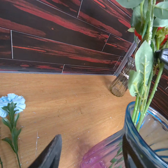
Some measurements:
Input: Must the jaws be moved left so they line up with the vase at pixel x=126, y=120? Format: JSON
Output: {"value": false}
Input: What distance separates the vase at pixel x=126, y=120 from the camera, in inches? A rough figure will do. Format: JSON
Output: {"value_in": 5}
